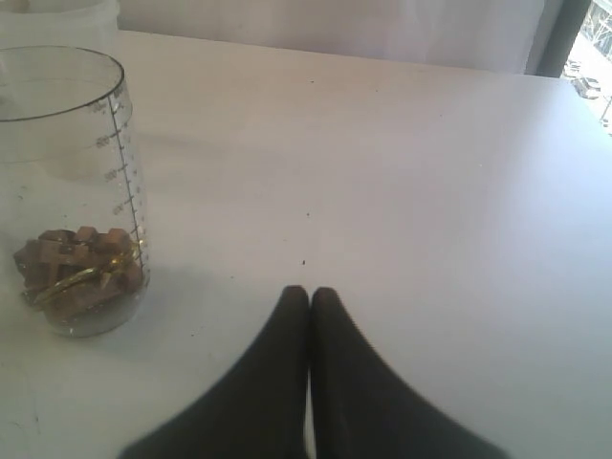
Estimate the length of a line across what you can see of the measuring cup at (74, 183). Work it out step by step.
Actual span: about 16.2 cm
Endpoints: (74, 49), (74, 336)
Apparent span = 336 - 49 = 287 px
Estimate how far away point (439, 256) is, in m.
0.358
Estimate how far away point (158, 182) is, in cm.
42.0
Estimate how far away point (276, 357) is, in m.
0.082
